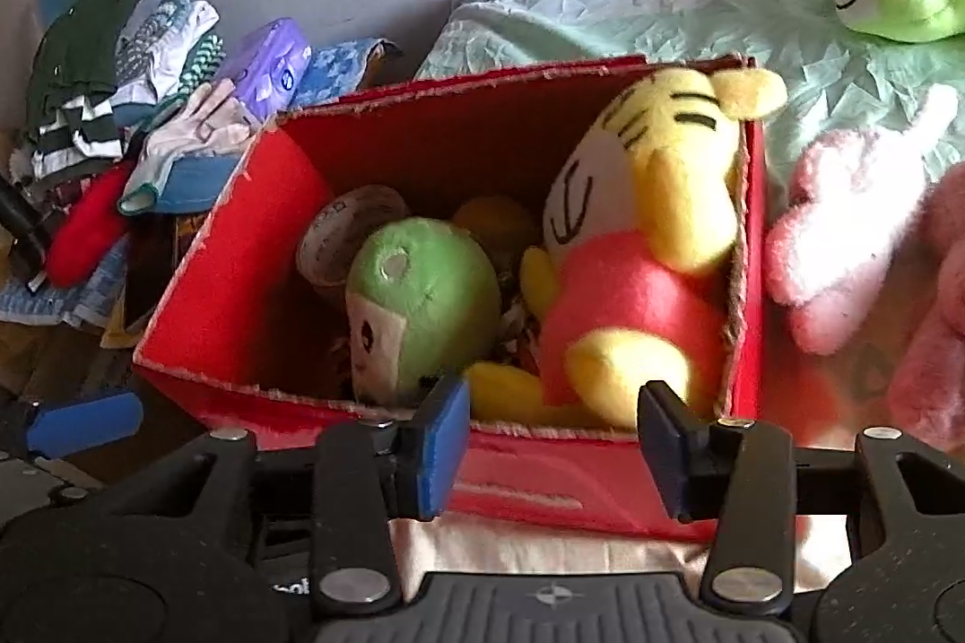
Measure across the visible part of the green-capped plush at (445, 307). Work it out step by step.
True size ≈ 7.3 cm
Edges: (348, 317), (501, 302)
Apparent size = sqrt((501 - 348)^2 + (317 - 302)^2) = 154 px
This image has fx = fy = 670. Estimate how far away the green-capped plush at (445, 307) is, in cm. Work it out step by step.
Depth = focal length * true size / apparent size = 670 * 7.3 / 154 = 31.8 cm
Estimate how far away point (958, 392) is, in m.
0.25
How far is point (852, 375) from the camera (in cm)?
30.2
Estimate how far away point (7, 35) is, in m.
1.04
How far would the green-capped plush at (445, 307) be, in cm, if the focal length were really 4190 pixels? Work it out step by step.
Depth = focal length * true size / apparent size = 4190 * 7.3 / 154 = 198.6 cm
